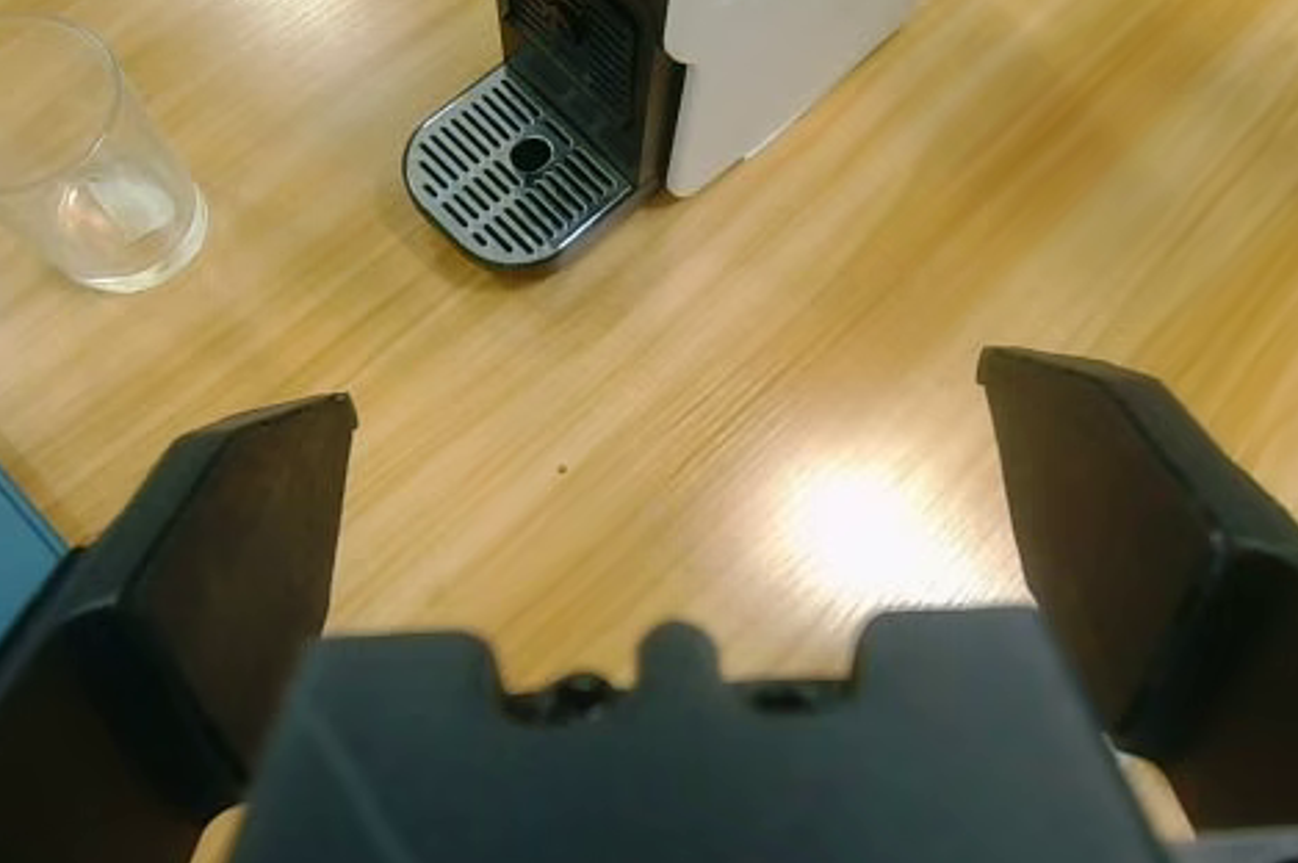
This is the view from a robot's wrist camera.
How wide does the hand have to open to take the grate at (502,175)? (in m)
Roughly 0.081 meters.
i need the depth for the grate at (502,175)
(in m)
Roughly 0.357 meters.
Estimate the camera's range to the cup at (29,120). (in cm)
Roughly 32.0 centimeters.
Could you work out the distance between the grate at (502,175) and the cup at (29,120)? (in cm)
Roughly 18.4 centimeters.
